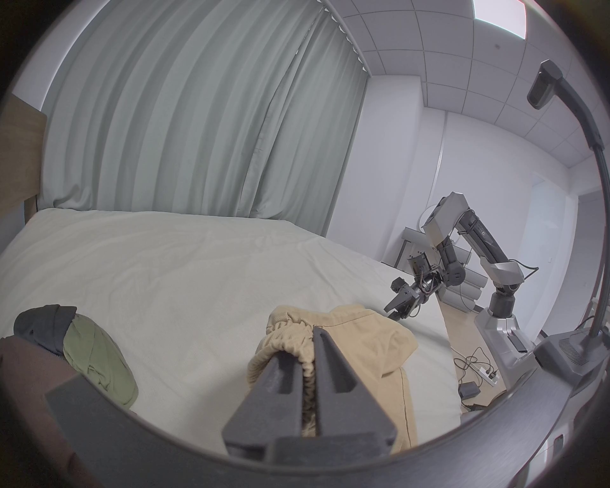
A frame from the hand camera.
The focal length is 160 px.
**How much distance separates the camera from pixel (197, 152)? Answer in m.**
Around 0.84 m.

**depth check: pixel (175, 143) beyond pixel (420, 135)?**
No.

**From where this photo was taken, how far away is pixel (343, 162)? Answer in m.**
Around 2.03 m.

